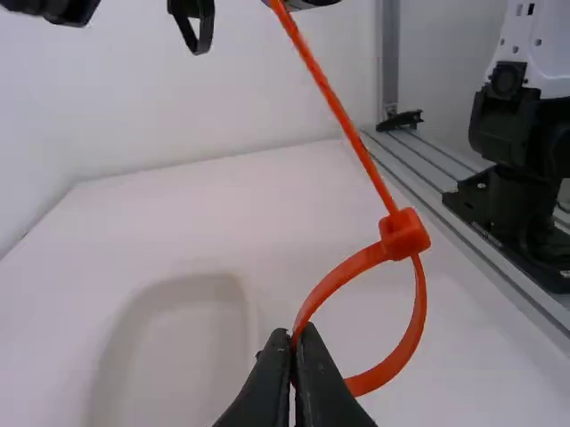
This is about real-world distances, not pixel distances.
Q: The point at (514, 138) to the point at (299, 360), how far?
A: 31.6 centimeters
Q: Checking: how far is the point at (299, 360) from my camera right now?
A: 7.3 centimeters
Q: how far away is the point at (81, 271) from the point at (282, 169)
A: 42.2 centimeters
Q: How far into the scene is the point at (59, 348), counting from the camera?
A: 36.9 centimeters
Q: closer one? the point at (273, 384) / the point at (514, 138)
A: The point at (273, 384)
